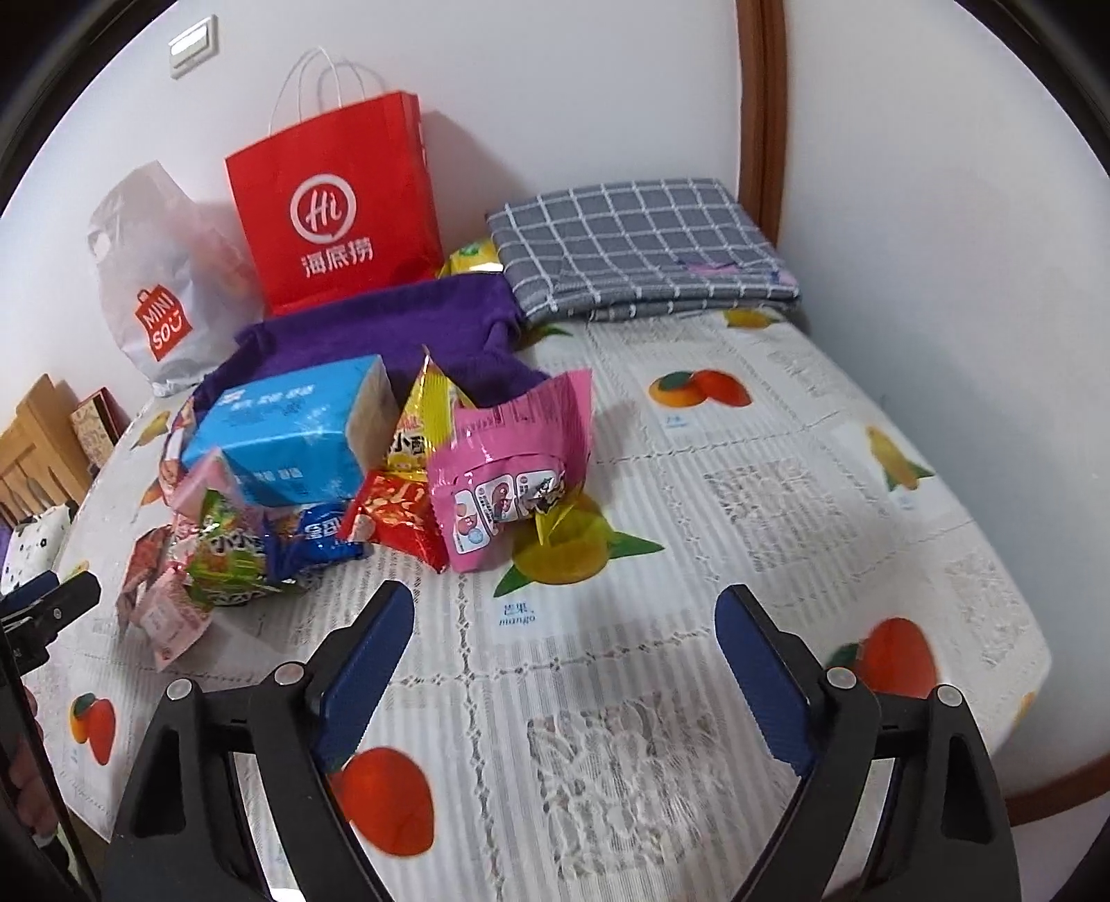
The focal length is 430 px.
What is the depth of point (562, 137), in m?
0.443
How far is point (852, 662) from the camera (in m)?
0.155
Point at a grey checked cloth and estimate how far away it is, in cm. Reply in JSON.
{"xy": [672, 245], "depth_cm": 45.9}
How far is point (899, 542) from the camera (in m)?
0.197
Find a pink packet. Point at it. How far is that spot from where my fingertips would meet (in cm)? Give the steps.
Where the fingertips would meet: at (568, 589), depth ≈ 12.9 cm
Pink packet: at (514, 458), depth ≈ 19.7 cm
Ahead = object depth - fingertip depth = 19.7 - 12.9 = 6.8 cm
Right of the fingertips ≈ -2.4 cm
Down from the fingertips ≈ -4.3 cm
Straight-line distance = √(ahead² + right² + down²) = √(6.8² + (-2.4)² + (-4.3)²) = 8.4 cm
